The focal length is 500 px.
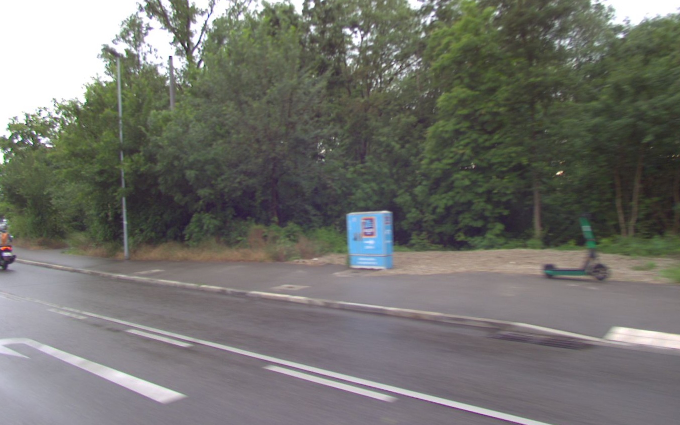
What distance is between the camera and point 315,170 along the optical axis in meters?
20.1

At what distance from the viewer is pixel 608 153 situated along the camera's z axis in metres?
18.0

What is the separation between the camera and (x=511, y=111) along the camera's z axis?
700 inches

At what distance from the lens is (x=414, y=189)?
2218 cm

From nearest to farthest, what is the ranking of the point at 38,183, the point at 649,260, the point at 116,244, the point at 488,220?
the point at 649,260 < the point at 488,220 < the point at 116,244 < the point at 38,183

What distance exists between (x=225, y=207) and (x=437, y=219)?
875cm

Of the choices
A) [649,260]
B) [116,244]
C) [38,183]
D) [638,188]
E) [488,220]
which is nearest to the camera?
[649,260]

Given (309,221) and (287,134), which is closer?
(287,134)

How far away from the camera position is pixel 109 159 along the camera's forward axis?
19.5 meters

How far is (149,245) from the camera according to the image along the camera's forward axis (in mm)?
20439

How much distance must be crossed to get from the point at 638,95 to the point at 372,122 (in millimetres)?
13587

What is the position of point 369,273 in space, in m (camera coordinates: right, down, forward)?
(0.73, 1.51, 12.68)

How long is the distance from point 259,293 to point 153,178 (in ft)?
33.9

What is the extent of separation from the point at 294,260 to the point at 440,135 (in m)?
7.99

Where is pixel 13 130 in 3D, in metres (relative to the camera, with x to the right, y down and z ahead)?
(-51.62, -12.55, 76.53)

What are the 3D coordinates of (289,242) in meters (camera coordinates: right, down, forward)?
(-1.74, 1.01, 17.19)

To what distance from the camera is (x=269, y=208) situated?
2001cm

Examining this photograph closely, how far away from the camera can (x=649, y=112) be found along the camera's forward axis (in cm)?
1443

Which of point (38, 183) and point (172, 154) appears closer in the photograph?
point (172, 154)

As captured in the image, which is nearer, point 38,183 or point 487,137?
point 487,137

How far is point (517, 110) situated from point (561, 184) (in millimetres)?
4188

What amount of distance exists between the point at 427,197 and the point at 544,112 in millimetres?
5416

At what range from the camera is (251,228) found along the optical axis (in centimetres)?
1824
